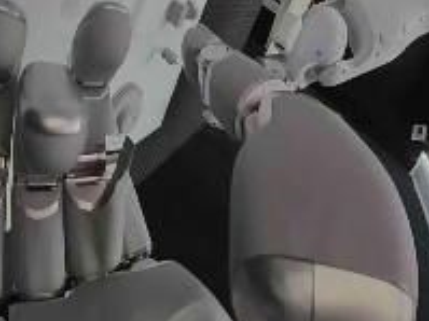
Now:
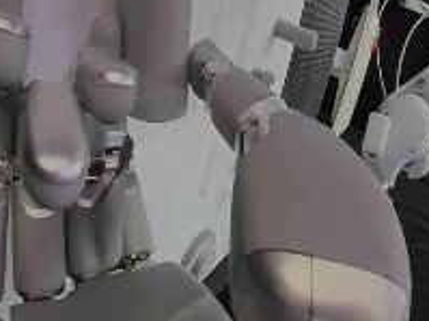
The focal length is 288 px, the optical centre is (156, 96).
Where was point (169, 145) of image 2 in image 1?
out of view
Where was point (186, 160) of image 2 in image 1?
out of view
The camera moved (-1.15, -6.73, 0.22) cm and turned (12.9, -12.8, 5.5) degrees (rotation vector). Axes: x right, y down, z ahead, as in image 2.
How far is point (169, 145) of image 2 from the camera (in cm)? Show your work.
Match in image 1: out of view, so can't triangulate
Depth ≈ 20.9 cm
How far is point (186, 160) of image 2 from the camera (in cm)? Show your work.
Match in image 1: out of view, so can't triangulate
Depth ≈ 23.4 cm
